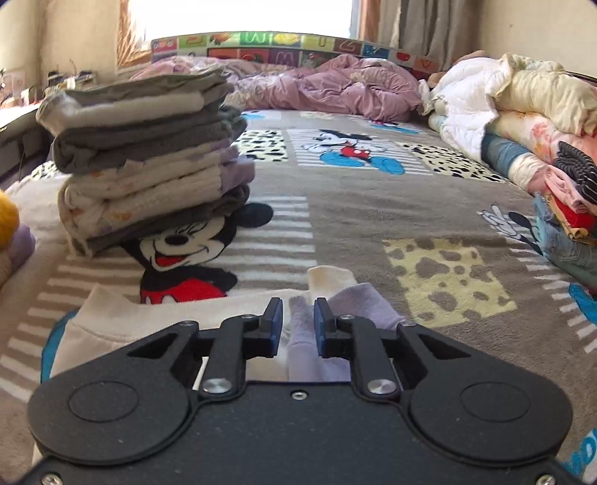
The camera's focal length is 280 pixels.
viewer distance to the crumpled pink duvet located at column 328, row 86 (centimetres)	116.5
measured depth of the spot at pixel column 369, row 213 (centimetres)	36.7
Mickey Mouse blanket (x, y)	column 355, row 208
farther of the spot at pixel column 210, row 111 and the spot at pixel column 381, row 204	spot at pixel column 381, row 204
